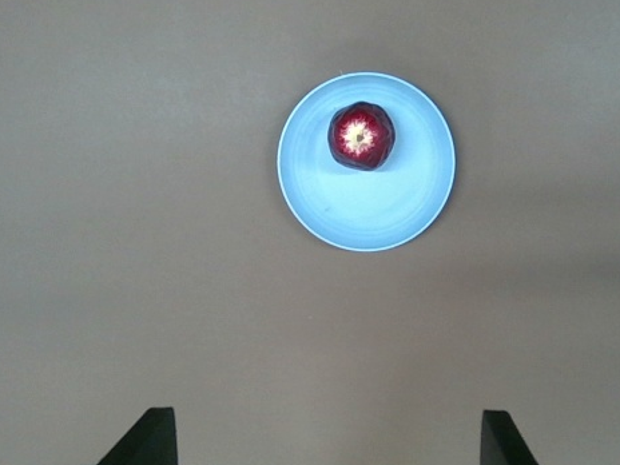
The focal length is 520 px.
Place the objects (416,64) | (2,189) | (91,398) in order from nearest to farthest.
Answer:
1. (416,64)
2. (2,189)
3. (91,398)

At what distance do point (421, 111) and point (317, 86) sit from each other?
0.400 ft

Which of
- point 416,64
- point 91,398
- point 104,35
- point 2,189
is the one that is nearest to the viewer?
point 416,64

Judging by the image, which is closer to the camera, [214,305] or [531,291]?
[531,291]

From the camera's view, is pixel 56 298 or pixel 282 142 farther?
pixel 56 298

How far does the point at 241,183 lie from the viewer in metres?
0.628

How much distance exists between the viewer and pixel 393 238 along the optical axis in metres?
0.598

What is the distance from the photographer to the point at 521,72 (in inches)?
22.08

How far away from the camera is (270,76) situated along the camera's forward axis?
59.9 centimetres

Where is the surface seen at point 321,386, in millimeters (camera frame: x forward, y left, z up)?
(666, -15, -199)

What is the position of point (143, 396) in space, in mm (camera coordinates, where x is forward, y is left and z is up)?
(701, 218, -217)

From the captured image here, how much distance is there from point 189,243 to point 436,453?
16.52 inches

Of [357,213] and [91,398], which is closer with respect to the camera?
[357,213]

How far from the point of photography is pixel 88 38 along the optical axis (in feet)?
2.027

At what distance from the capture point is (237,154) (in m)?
0.621

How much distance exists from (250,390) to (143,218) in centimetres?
25.7

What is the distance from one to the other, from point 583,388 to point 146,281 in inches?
22.39

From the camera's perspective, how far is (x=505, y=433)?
0.417 ft

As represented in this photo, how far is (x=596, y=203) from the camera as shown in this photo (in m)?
0.577

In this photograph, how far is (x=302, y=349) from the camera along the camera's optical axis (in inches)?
25.96

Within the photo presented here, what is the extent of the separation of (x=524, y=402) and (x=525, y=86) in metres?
0.392

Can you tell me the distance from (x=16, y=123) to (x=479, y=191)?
552 millimetres

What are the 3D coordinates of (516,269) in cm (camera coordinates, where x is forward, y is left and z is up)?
(60.4, -24.9, -4.4)
